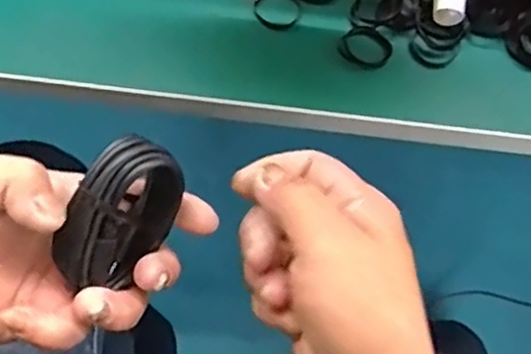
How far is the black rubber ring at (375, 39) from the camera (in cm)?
36.9
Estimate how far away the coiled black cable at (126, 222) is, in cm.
27.9
